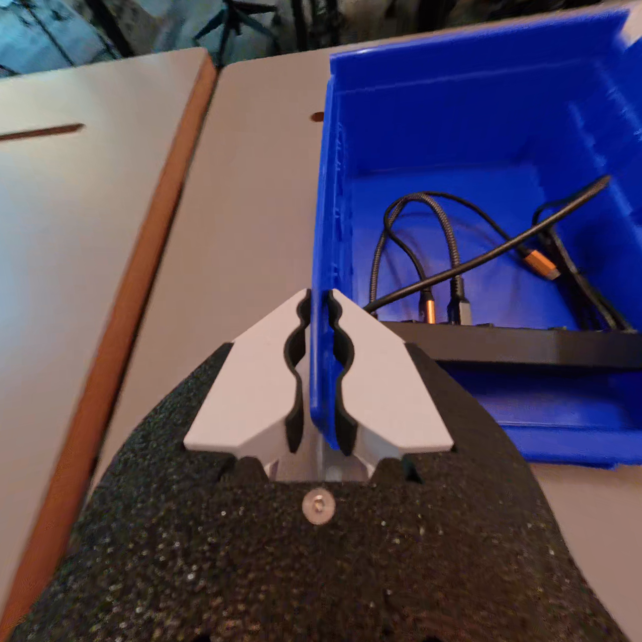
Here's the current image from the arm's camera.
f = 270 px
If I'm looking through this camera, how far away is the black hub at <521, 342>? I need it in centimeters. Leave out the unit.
16
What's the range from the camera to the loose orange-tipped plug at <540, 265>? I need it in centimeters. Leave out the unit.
22
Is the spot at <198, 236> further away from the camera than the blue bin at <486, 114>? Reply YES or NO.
YES
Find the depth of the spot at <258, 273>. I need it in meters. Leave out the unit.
0.27
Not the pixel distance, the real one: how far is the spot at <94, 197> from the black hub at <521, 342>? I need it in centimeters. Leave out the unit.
44
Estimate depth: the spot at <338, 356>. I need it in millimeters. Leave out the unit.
111
